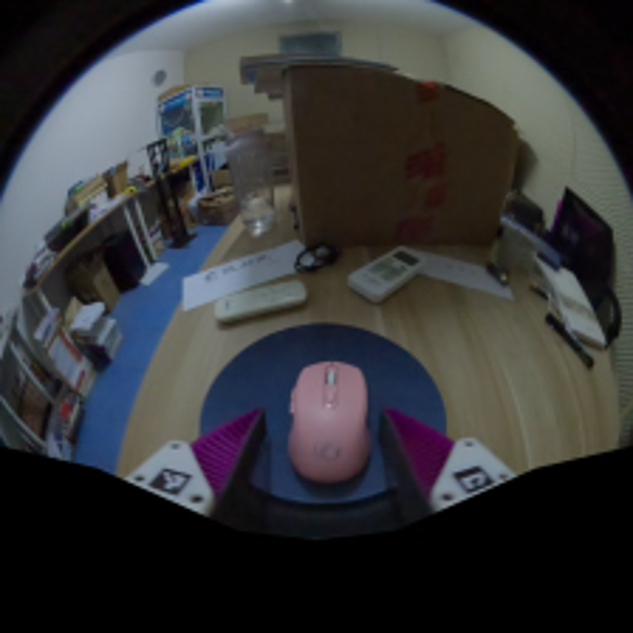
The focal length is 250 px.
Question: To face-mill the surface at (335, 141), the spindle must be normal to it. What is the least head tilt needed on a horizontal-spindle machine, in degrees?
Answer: 0°

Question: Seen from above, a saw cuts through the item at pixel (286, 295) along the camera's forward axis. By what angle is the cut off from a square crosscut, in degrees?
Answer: 16°

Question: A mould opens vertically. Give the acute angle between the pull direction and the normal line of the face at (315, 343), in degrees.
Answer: 1°

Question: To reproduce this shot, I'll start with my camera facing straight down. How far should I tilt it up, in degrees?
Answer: 45°

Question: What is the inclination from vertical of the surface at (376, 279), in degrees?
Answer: 87°

